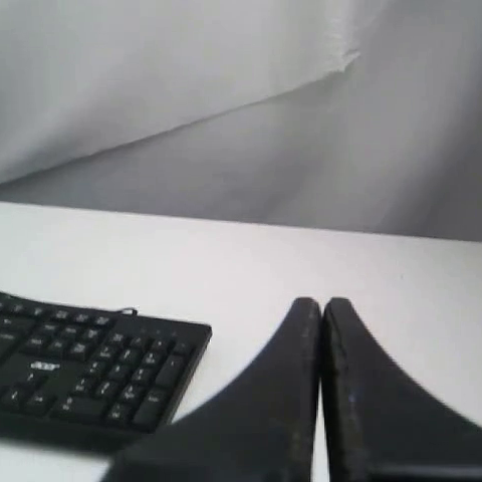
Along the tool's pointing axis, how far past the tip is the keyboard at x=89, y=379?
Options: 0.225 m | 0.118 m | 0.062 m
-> 0.225 m
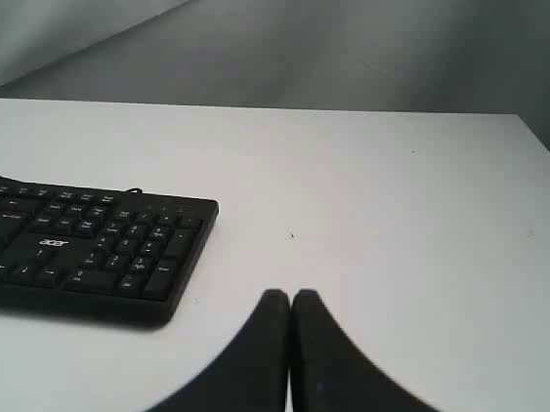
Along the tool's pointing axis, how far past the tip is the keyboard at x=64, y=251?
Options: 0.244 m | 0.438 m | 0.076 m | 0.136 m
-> 0.244 m
